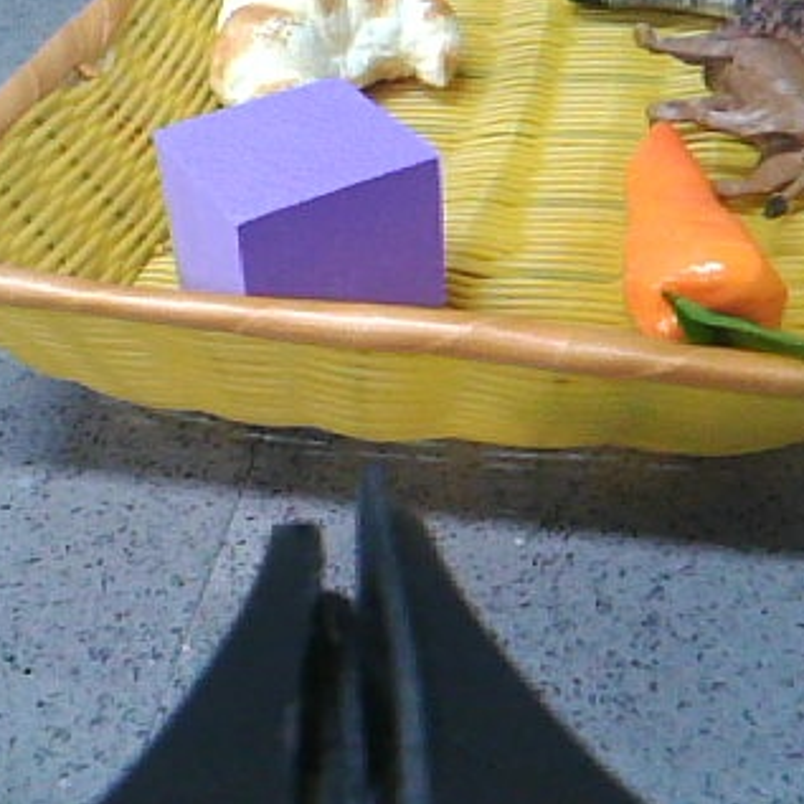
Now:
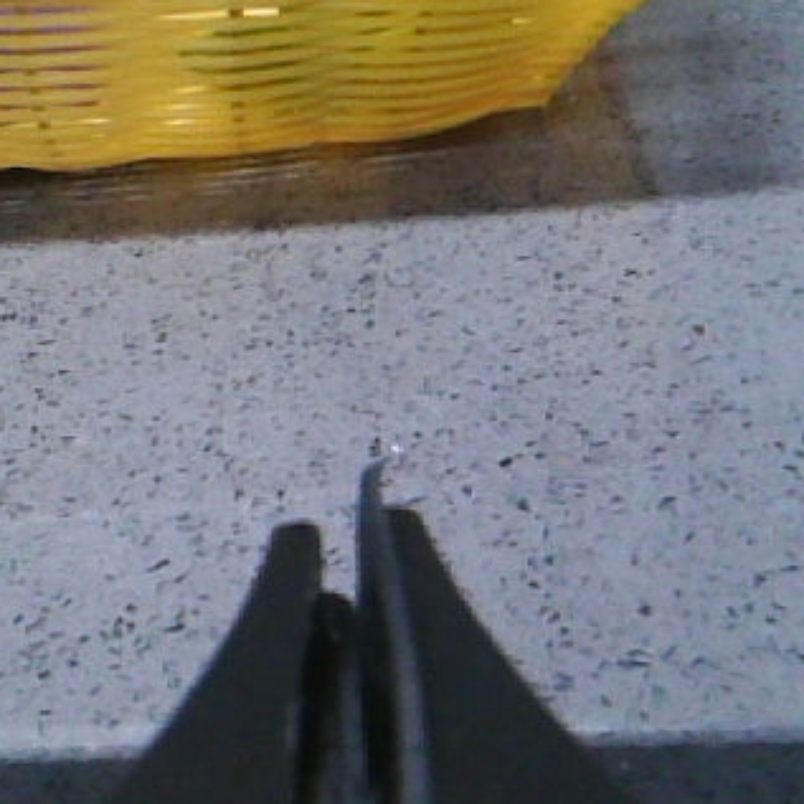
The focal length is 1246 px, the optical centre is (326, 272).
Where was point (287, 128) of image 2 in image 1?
[586, 444]
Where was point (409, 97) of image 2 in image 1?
[710, 443]
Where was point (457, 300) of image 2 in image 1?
[739, 672]
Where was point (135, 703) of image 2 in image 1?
out of view
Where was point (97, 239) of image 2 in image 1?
hidden
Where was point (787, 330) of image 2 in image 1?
out of view
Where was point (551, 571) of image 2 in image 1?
out of view
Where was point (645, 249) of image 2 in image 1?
out of view
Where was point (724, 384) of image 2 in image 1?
out of view
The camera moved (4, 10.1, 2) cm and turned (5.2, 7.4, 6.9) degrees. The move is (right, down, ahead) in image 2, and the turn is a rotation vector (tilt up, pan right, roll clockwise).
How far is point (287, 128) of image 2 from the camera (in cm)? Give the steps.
Same point in image 1: (586, 444)
Lens distortion: small
Corrected for the turn = (586, 444) rotated by (-5.2, -7.4, -6.9) degrees = (450, 533)
Parallax in y = 533 − 128 = 405 px
Pixels from centre = 533 − 272 = 261 px
Depth = (focal length × move down − pixels from centre × move ahead) / parallax = (1246 × 10.1 − 261 × 2) / 405 = (12584.6 − 522) / 405 = 12062.6 / 405 = 29.8 cm
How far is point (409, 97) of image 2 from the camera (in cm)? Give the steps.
Same point in image 1: (710, 443)
Lens distortion: small
Corrected for the turn = (710, 443) rotated by (-5.2, -7.4, -6.9) degrees = (568, 515)
Parallax in y = 515 − 97 = 418 px
Pixels from centre = 515 − 272 = 243 px
Depth = (focal length × move down − pixels from centre × move ahead) / parallax = (1246 × 10.1 − 243 × 2) / 418 = (12584.6 − 486) / 418 = 12098.6 / 418 = 28.9 cm
